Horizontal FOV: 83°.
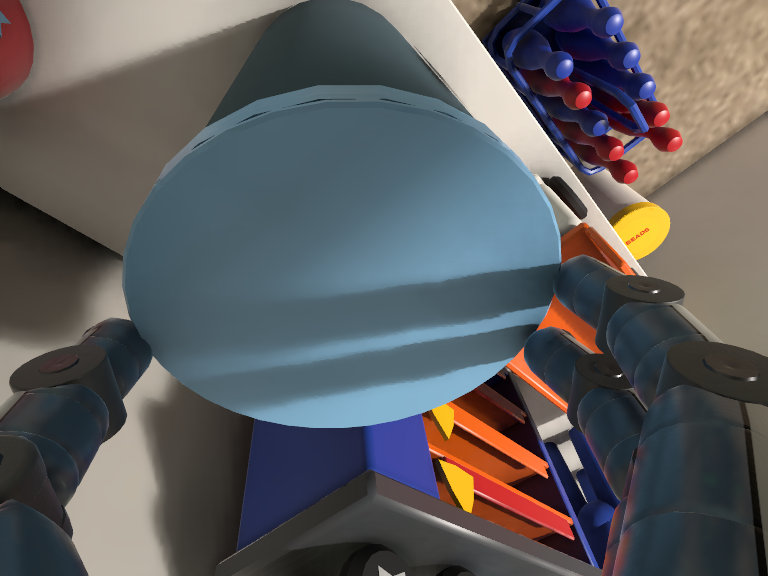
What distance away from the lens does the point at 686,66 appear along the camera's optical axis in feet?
2.980

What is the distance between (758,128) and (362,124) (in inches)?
50.10

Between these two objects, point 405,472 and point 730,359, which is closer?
point 730,359

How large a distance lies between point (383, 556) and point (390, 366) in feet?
0.407

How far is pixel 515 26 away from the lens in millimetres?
819

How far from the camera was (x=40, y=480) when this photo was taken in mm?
72

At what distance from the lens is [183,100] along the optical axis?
0.921ft

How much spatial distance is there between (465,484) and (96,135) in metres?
0.323

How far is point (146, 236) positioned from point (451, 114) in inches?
2.85

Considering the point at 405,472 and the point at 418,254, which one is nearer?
the point at 418,254

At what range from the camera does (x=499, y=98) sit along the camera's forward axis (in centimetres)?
30.3

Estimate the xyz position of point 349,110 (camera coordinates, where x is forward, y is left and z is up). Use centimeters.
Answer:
(8.5, 0.7, 3.5)

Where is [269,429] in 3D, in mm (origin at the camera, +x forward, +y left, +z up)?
(296, 78, -96)

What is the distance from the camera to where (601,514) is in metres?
0.479

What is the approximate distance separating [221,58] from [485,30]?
2.349ft

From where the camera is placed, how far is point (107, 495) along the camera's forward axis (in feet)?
0.817

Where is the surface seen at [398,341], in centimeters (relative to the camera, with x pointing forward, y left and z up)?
(13.4, -0.4, -1.6)

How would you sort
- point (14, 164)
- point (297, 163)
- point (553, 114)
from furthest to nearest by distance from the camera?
point (553, 114), point (14, 164), point (297, 163)

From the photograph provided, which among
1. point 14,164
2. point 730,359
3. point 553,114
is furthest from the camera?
point 553,114

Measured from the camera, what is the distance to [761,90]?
0.959 m

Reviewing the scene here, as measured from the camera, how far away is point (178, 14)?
252 mm

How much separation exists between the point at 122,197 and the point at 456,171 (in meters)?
0.302

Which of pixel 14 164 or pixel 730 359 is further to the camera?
pixel 14 164
